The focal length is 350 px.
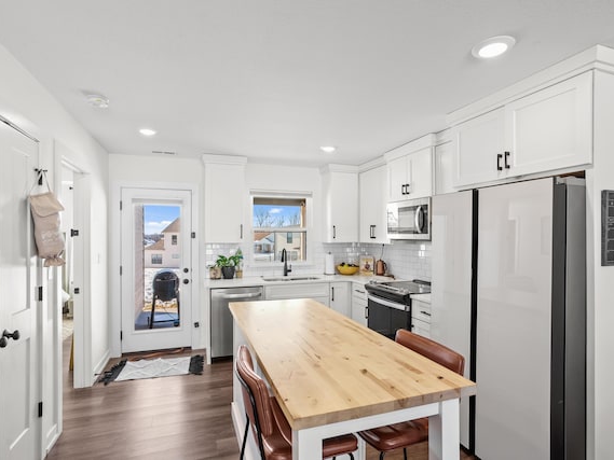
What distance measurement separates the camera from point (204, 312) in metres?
4.50

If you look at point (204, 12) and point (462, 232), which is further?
point (462, 232)

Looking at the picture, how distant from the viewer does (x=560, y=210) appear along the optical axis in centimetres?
181

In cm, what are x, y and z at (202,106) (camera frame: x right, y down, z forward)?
(-80, -94, 263)

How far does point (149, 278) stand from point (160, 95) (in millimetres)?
2678

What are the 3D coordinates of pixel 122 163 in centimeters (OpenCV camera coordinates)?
(-225, -81, 422)

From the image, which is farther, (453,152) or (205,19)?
(453,152)

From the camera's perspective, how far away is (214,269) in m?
4.42

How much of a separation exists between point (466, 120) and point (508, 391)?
6.18ft

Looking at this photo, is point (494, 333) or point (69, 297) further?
point (69, 297)

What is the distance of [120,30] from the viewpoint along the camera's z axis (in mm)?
1655

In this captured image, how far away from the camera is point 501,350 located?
6.83 ft

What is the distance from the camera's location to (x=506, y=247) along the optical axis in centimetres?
206

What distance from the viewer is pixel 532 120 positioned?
2.12 meters

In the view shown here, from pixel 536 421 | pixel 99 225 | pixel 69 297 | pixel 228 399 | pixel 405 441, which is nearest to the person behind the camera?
pixel 405 441

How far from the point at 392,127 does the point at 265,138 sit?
4.09 feet

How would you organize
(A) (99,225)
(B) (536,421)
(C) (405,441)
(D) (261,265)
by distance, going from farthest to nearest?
(D) (261,265), (A) (99,225), (B) (536,421), (C) (405,441)

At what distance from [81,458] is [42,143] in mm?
2086

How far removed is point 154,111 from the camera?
9.00 feet

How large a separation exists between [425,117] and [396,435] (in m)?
2.38

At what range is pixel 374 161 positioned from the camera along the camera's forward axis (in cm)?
442

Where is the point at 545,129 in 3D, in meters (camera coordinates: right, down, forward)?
(1.41, -0.59, 2.04)

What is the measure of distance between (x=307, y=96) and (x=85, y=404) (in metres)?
3.17
